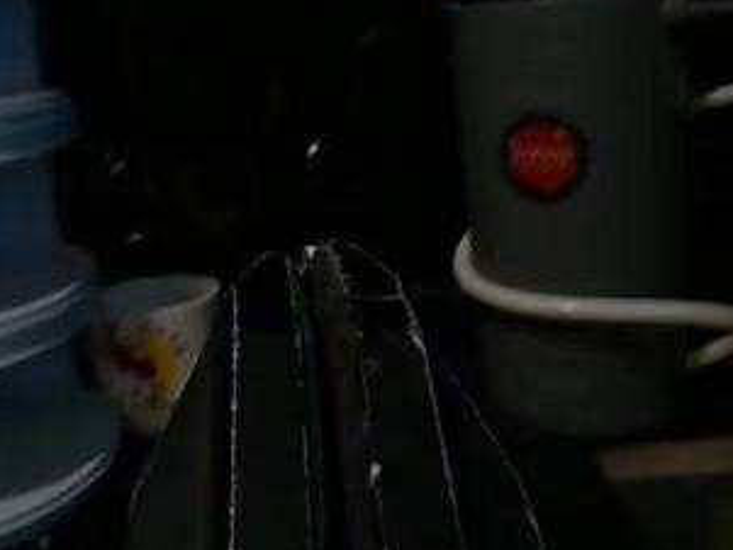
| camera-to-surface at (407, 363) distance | 8 centimeters. |
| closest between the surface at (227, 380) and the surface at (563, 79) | The surface at (227, 380). |
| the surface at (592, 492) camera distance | 52 centimeters. |
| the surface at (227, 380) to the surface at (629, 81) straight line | 48 centimeters. |
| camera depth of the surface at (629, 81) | 52 centimeters. |
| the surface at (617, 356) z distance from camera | 56 centimeters. |
